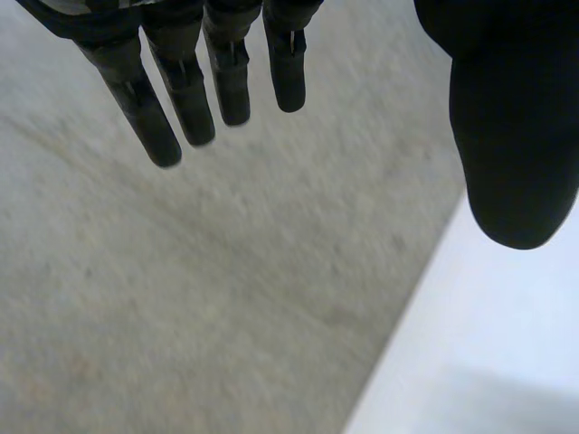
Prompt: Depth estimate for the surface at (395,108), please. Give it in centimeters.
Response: approx. 74.6 centimetres

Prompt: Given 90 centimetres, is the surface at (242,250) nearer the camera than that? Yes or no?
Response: yes

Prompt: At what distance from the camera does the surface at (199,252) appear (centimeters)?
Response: approx. 60.6 centimetres

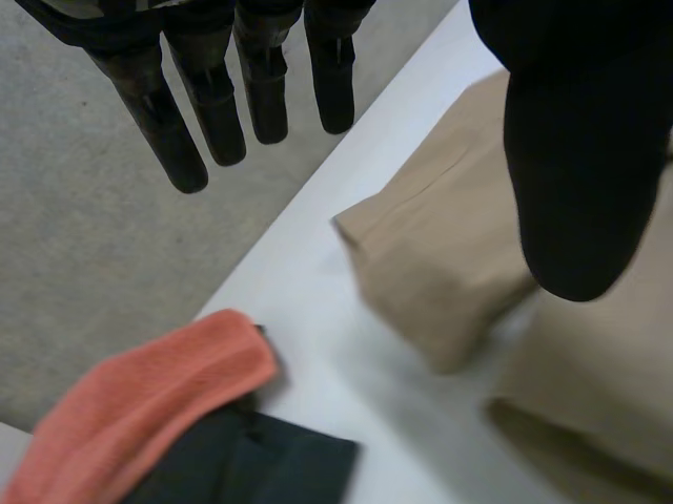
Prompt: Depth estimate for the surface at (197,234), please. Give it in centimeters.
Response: approx. 66.9 centimetres

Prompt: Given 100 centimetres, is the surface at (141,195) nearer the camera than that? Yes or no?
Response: yes

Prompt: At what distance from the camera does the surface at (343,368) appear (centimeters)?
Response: approx. 31.6 centimetres

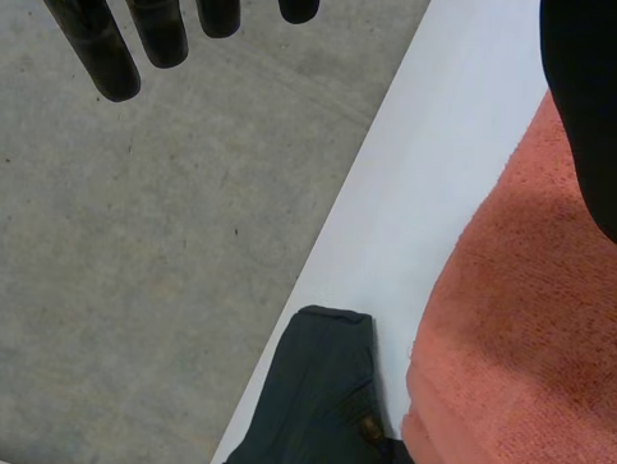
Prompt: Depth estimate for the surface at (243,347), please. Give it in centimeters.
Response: approx. 66.4 centimetres

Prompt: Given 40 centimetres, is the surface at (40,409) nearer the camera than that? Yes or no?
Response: no

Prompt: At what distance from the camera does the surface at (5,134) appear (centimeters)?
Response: approx. 57.0 centimetres

